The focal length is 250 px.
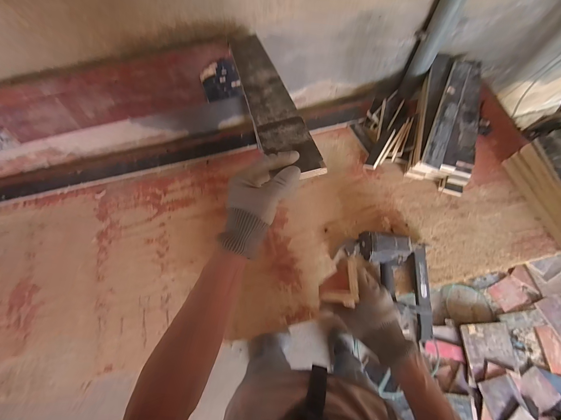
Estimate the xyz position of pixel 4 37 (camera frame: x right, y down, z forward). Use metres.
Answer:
(-0.669, -0.420, 0.596)

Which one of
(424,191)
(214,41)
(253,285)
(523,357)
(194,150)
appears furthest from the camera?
(523,357)

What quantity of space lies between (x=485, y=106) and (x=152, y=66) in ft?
4.054

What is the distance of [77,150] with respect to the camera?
0.996 meters

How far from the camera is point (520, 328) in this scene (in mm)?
1303

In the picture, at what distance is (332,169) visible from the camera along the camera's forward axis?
952 millimetres

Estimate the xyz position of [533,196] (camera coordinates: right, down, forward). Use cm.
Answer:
(87.6, -4.7, 85.3)

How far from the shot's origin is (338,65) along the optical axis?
918mm

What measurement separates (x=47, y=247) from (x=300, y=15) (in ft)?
3.771

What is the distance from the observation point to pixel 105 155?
101.7 cm

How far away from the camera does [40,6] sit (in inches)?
21.55

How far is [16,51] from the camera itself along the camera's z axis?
2.064 ft

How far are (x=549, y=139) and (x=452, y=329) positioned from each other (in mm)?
973

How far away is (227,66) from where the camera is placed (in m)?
0.721

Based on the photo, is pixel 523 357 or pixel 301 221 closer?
pixel 301 221

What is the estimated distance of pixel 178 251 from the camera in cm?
87.3

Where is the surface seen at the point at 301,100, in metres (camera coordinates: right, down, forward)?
(0.089, -0.473, 1.059)

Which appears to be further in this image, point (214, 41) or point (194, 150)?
point (194, 150)

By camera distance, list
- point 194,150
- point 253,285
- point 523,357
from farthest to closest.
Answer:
point 523,357 → point 194,150 → point 253,285

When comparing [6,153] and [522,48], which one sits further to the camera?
[522,48]

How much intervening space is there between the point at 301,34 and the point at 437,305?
4.714 ft

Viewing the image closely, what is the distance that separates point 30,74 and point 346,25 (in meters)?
0.935

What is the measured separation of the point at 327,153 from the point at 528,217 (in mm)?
729
